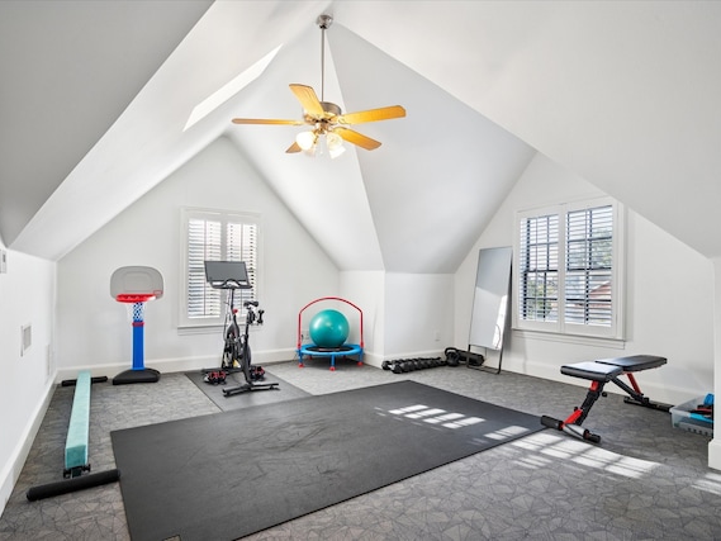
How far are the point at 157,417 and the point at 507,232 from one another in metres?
5.25

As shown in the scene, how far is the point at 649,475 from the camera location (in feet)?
9.85

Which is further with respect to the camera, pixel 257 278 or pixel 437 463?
pixel 257 278

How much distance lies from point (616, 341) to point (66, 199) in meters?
5.71

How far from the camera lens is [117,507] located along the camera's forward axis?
249 centimetres

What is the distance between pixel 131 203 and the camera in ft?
18.2

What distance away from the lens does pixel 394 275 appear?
678cm

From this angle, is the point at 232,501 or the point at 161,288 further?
the point at 161,288

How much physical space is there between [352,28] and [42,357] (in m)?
4.31

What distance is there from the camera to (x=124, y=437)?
356 centimetres

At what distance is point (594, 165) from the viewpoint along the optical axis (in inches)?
118

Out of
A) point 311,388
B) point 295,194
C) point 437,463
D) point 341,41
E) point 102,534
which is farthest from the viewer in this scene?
point 295,194

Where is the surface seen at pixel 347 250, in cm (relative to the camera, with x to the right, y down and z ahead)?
(-21, -33, 690)

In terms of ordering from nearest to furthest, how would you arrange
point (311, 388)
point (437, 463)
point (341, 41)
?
point (437, 463) → point (341, 41) → point (311, 388)

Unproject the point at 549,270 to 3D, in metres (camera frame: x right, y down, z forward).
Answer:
(2.59, 0.00, 5.95)

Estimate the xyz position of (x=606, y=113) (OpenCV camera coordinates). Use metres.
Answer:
(1.46, -0.94, 2.60)

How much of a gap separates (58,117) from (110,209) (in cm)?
316

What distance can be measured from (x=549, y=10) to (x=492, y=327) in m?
4.88

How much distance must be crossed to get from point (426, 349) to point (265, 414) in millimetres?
3581

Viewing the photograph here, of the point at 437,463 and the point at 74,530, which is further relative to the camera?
the point at 437,463

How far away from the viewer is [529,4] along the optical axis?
92.0 inches

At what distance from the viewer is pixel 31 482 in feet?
9.10

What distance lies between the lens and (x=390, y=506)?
8.43ft
